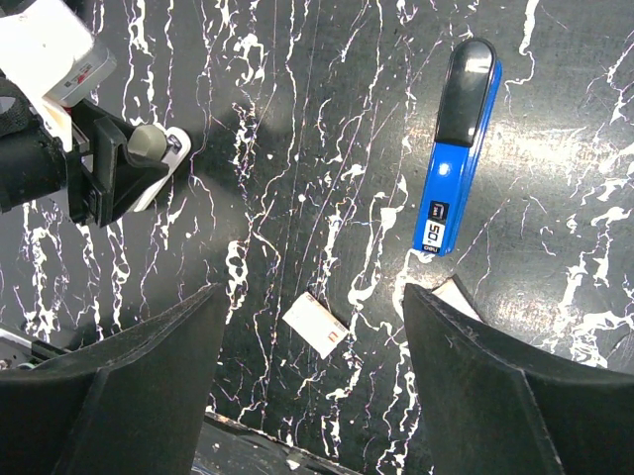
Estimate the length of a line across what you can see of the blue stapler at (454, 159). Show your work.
Physical size ≈ 14.3 cm
Opposite edges: (434, 253), (482, 38)
Size in the image = √((482 - 434)² + (253 - 38)²) = 220 px
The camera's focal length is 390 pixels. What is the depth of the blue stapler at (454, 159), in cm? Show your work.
Depth = focal length · physical size / size in the image = 390 · 14.3 / 220 = 25.4 cm
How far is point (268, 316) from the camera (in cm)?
38.7
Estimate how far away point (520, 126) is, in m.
0.281
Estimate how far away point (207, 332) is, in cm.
12.2
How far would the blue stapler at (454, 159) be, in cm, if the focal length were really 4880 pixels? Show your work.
Depth = focal length · physical size / size in the image = 4880 · 14.3 / 220 = 317.2 cm
